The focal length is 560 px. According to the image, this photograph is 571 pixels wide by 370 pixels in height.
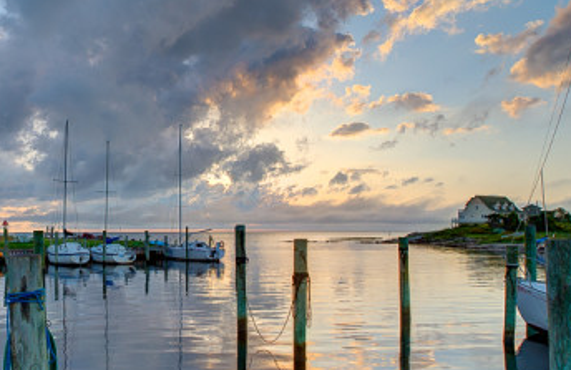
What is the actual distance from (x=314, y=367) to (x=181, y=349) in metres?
4.79

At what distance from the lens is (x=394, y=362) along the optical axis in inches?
634

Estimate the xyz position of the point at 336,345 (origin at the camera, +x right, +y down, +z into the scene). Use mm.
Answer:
(1640, 5576, 18741)

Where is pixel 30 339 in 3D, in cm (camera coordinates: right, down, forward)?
(-334, 202, 669)

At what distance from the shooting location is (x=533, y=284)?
1972 centimetres

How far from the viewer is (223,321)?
941 inches

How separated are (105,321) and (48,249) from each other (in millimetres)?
38386

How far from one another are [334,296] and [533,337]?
15.2 metres

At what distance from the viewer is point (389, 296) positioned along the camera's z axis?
34600mm

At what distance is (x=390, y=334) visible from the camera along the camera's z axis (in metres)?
20.9

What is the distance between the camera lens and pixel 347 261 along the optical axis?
3104 inches

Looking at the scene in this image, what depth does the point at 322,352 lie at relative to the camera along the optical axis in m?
17.6

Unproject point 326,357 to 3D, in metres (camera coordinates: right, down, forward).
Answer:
(1.19, 5.40, 16.87)

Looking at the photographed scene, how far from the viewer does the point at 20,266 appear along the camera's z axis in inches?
267

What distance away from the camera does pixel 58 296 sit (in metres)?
32.1
